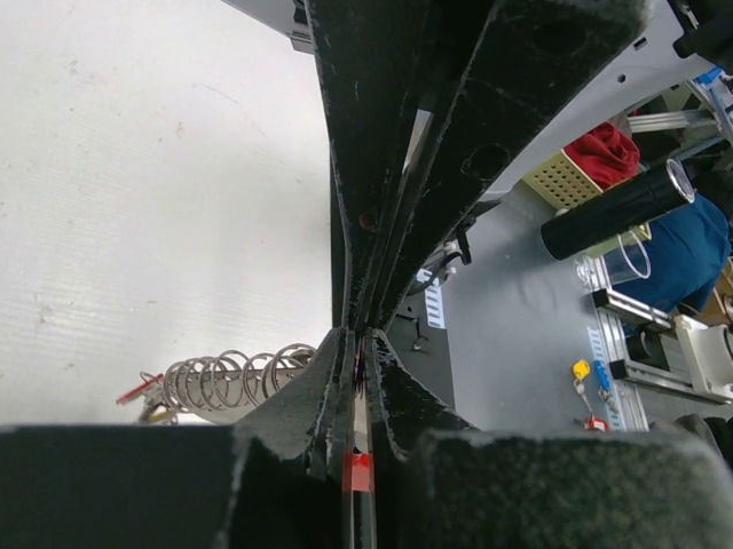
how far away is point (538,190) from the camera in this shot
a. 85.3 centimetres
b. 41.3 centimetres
a
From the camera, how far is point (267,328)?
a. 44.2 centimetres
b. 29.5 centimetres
a
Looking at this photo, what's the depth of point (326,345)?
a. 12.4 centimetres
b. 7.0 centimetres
a
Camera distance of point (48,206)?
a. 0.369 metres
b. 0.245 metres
a
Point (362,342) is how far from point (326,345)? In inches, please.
0.4 inches
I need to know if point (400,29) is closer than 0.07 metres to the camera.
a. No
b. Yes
a
